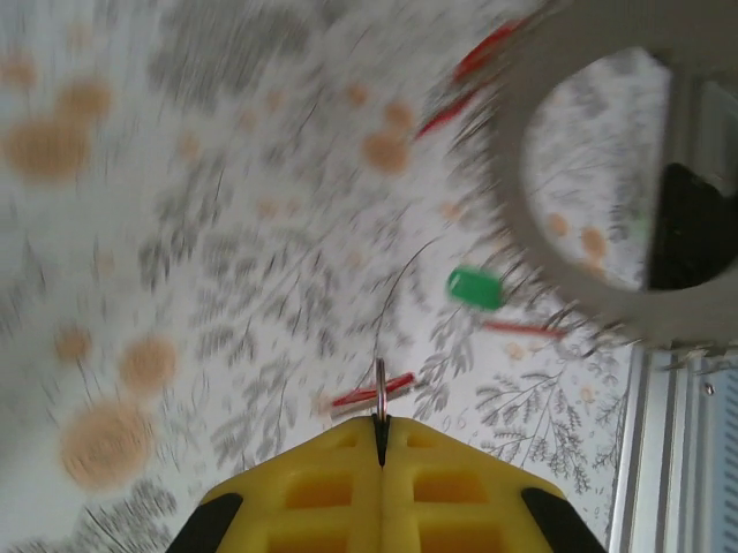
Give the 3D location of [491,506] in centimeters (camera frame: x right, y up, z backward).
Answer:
(1.6, -3.1, -6.0)

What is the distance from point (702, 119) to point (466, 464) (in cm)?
63.1

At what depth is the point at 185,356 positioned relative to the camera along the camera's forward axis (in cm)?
24.9

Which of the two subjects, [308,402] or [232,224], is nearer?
[308,402]

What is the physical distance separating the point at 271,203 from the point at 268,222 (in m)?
0.015

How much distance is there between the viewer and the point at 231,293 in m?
0.270

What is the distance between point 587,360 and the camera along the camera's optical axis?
0.348 m

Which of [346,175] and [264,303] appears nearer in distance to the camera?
[264,303]

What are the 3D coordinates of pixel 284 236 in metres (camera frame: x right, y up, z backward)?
(-0.058, 0.027, -0.295)

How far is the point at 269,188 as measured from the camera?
303 millimetres

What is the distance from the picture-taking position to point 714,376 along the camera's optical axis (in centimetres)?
38.9

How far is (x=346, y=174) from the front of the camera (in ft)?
1.077

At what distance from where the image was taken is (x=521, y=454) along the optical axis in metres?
0.301

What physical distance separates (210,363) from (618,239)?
36.2 cm

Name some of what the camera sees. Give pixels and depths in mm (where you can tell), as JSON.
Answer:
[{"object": "keyring", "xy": [382, 393]}, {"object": "green key", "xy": [475, 287], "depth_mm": 334}]

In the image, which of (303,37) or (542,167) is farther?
(542,167)

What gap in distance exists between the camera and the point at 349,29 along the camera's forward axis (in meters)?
0.379

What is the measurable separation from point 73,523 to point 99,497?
14mm
